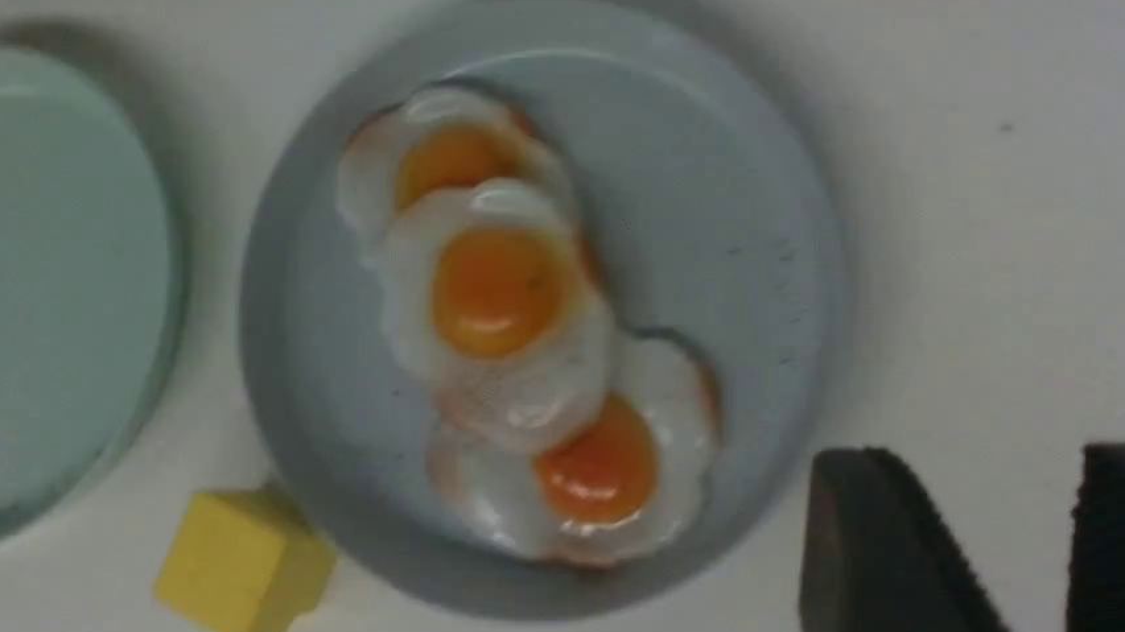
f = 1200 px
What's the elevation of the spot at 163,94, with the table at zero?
It's 0.0 centimetres up.

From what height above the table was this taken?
The camera is at 33.9 centimetres.

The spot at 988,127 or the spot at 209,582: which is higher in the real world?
It's the spot at 209,582.

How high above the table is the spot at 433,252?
Its height is 1.9 centimetres.

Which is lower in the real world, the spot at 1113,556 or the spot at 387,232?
The spot at 387,232 is lower.

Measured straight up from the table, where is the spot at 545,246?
It's 1.8 centimetres up.

